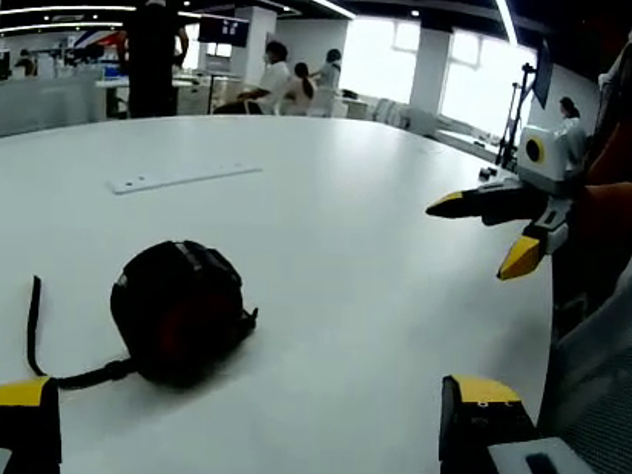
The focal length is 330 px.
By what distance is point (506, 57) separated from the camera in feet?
13.374

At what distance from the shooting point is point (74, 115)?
0.778 meters

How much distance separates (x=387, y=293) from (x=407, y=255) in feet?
0.341

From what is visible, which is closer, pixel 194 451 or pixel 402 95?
pixel 194 451

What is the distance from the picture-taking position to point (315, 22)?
6.057 metres

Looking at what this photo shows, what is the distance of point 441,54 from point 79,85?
556.7cm

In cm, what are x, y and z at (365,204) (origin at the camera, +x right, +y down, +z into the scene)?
(8.8, -5.6, 56.8)

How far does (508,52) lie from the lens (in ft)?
13.235

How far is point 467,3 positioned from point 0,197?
18.701 feet

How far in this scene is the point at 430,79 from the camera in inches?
193.66

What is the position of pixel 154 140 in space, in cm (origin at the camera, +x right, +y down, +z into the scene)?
(-39.3, -23.8, 70.5)

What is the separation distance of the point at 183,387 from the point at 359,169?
66.6cm

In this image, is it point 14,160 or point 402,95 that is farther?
point 402,95

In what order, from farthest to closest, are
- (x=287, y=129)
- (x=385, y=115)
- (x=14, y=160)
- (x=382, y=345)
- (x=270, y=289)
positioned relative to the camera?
1. (x=385, y=115)
2. (x=287, y=129)
3. (x=14, y=160)
4. (x=270, y=289)
5. (x=382, y=345)

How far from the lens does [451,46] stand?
179.89 inches

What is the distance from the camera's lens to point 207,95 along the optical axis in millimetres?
3642

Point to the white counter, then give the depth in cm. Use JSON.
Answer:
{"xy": [376, 342], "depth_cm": 27.3}

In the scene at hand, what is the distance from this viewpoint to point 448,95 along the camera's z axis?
192.03 inches
